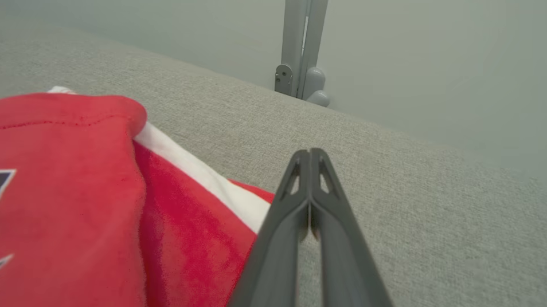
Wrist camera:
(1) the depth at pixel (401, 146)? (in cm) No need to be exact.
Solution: Somewhere near 21 cm.
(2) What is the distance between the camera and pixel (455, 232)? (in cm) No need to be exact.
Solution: Estimated at 15 cm.
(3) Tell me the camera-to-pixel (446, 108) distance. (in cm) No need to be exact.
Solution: The camera is 45 cm from pixel (446, 108).
